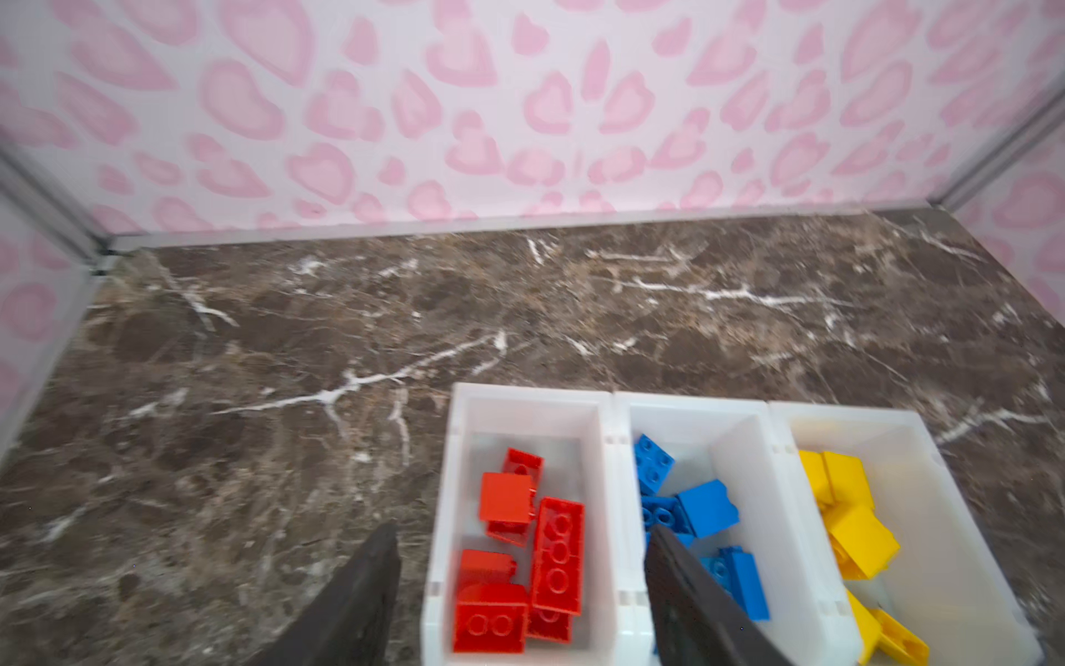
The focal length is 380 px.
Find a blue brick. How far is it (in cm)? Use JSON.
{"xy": [711, 514], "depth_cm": 28.7}
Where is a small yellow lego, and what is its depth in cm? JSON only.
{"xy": [900, 644], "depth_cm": 26.1}
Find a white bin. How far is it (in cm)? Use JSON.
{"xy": [941, 588], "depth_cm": 26.1}
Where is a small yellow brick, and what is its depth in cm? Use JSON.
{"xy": [860, 537], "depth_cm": 26.3}
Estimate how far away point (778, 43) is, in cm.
39.2
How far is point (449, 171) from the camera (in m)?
0.457
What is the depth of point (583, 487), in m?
0.324
